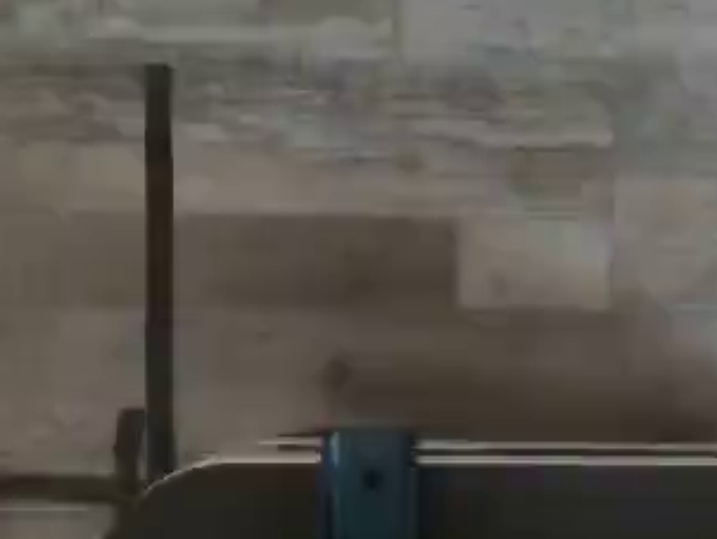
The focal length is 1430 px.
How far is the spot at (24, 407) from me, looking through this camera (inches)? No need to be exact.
Approximately 41in.

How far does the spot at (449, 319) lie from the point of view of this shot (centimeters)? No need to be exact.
Around 100cm.

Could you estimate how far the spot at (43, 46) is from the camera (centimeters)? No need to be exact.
103cm, roughly.

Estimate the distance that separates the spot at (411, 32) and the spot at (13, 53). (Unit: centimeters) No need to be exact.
Estimated: 28cm.

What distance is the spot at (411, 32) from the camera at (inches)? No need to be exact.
Close to 39in.

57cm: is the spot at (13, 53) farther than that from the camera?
Yes.

